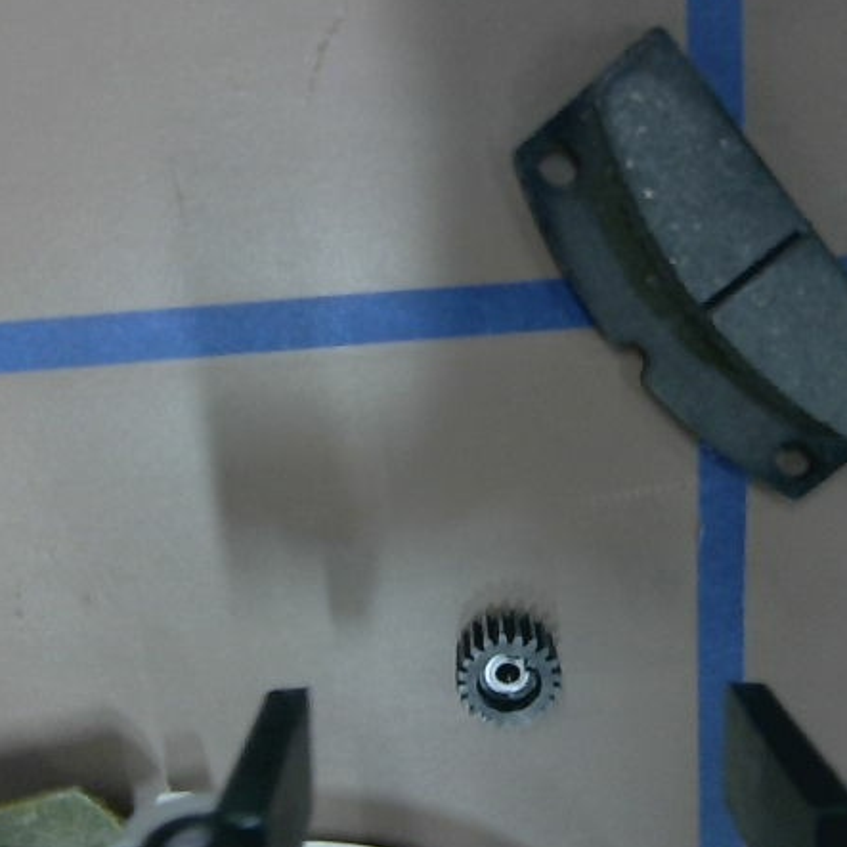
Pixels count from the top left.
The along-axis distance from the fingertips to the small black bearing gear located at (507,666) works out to 2.4 centimeters.
